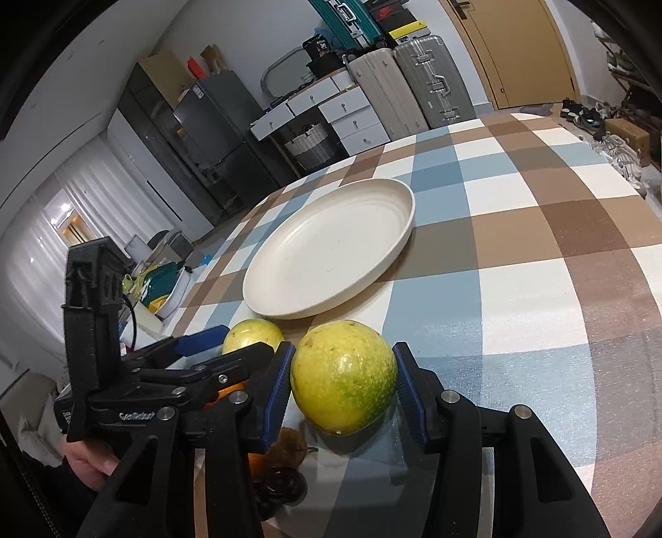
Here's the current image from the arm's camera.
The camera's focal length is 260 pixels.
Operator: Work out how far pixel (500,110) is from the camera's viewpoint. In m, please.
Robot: The camera is 1.846 metres from pixel (500,110).
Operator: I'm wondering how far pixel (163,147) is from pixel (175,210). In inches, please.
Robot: Around 42.0 inches.
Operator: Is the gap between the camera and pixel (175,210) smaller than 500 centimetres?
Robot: yes
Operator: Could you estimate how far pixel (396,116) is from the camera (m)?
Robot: 1.738 metres or so.
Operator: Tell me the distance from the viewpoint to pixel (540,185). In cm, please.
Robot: 18.2 centimetres or so.
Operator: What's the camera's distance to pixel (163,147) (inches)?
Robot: Approximately 104.0 inches.
